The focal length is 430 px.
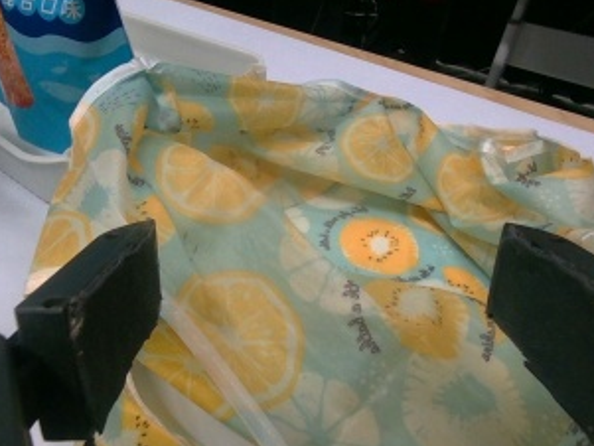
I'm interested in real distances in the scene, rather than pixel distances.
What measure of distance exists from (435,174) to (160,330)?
18.2 centimetres

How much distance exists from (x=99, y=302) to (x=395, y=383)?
0.356ft

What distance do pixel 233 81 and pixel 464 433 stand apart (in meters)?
0.189

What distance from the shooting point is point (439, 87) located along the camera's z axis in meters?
0.437

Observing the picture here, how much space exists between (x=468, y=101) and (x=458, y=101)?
0.010m

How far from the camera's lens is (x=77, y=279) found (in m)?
0.064

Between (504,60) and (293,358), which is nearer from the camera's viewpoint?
(293,358)

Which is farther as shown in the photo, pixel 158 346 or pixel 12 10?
pixel 12 10

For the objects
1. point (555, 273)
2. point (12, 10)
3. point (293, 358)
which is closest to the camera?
point (555, 273)

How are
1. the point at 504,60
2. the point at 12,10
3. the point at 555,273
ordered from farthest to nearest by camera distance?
the point at 504,60, the point at 12,10, the point at 555,273

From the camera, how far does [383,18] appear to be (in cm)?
187.3

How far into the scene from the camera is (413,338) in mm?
146

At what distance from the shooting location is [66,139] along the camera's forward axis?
0.932 feet

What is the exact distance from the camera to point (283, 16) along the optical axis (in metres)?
1.621

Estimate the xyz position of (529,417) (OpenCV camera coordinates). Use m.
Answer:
(0.079, 0.066, 0.147)

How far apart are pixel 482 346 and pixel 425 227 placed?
0.380 ft

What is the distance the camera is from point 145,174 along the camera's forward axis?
16.3cm

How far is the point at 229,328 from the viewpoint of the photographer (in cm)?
14.8

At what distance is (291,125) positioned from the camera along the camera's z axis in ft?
0.843

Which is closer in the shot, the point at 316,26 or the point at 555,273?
the point at 555,273

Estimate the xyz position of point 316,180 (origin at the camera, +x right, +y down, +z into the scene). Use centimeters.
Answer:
(1.2, -2.7, 27.0)

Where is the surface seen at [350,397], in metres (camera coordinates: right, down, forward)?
(0.018, 0.058, 0.142)

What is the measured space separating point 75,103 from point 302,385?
0.738 feet
